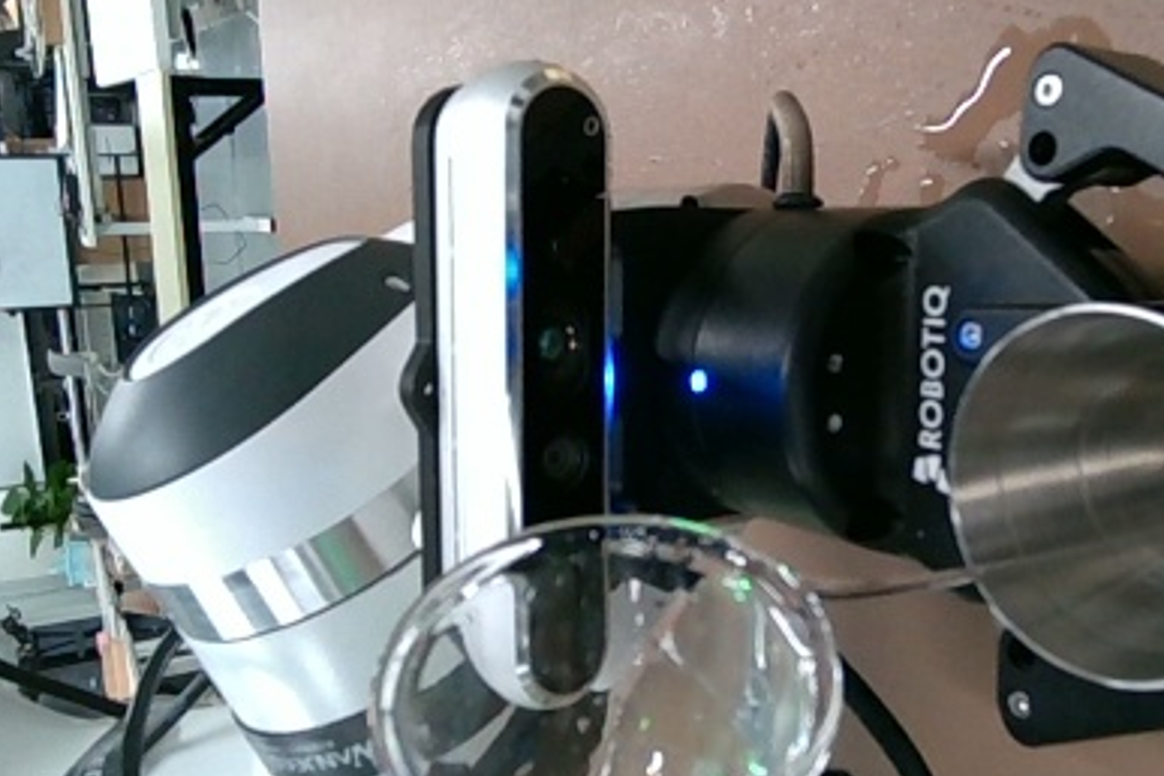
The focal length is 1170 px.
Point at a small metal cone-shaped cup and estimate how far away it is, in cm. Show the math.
Pixel: (1120, 464)
Endpoints: (1123, 308), (1123, 687)
Size in the image = 687 - 308 = 379 px
Physical size ≈ 5.6 cm
Distance from the camera = focal length × physical size / size in the image = 1170 × 5.6 / 379 = 17.3 cm
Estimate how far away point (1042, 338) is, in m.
0.178
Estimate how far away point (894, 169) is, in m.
0.374
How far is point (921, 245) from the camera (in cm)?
21.6
